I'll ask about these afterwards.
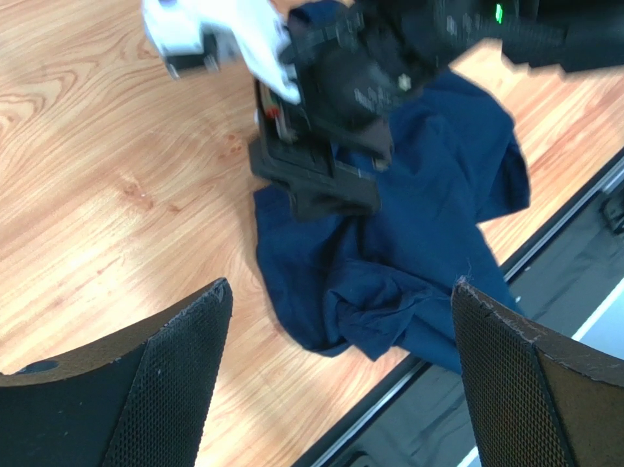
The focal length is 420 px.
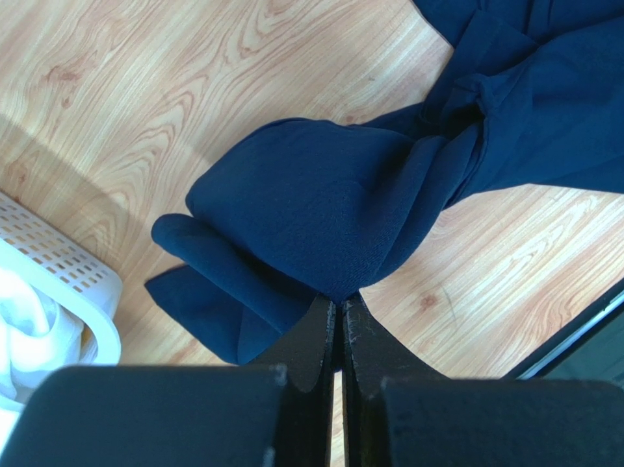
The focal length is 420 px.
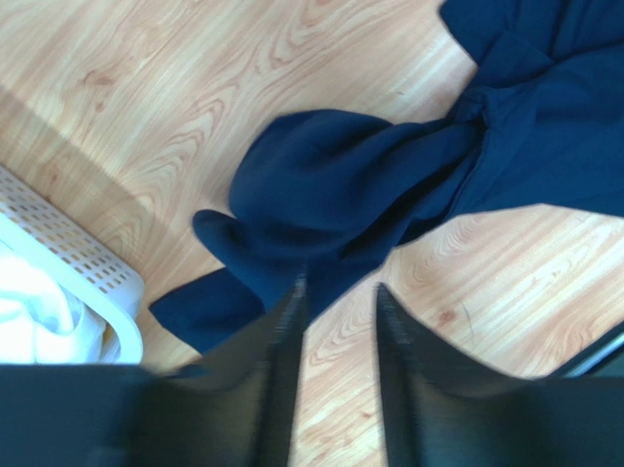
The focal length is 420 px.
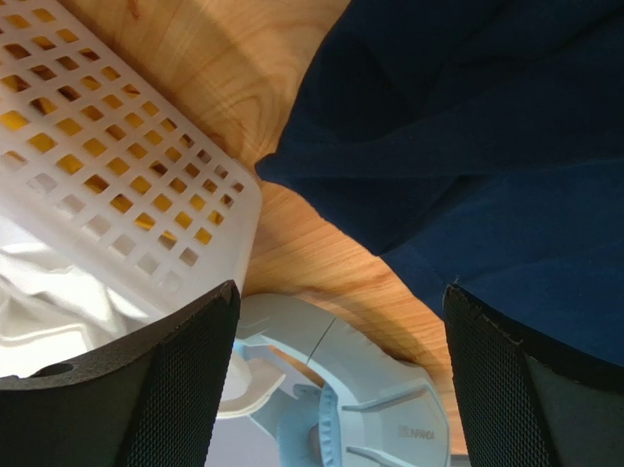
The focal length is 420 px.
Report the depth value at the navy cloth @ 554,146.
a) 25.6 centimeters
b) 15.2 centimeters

b

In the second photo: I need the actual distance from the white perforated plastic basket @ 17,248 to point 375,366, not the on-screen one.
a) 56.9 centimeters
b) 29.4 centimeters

b

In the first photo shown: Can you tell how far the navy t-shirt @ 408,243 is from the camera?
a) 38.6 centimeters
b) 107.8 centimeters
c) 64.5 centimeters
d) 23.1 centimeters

a

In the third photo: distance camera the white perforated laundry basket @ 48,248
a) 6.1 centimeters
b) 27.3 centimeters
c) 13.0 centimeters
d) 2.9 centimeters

b

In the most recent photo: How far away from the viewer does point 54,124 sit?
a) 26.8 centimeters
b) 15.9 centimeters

b

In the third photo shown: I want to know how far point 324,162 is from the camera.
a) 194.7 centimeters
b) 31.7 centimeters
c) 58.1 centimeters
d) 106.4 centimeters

b

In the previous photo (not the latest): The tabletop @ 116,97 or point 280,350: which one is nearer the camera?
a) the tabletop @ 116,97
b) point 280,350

b

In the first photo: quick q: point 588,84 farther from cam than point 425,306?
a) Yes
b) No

a

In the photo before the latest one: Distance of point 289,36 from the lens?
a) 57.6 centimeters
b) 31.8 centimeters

b

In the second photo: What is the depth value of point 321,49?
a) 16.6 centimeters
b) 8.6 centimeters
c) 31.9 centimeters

c

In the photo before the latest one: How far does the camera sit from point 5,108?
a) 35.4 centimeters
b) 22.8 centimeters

a

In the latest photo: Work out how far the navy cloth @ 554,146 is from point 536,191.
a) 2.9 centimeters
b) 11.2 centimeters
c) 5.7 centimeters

a

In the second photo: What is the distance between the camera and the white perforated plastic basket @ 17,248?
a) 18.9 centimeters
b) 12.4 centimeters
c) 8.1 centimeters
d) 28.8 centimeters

d

